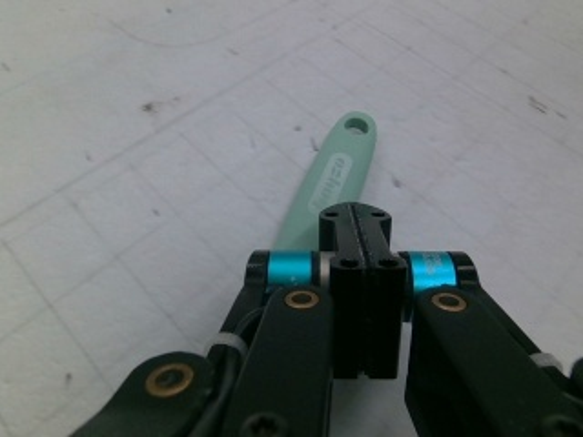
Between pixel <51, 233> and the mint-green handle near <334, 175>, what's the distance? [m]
0.081 m

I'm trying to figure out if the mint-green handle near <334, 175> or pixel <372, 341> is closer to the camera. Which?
pixel <372, 341>

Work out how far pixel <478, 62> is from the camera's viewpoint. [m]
0.163 m

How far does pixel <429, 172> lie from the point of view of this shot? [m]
0.131 m

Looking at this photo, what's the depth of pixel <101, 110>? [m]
0.141 m

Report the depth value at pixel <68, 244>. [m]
0.114 m

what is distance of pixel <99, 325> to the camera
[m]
0.102 m

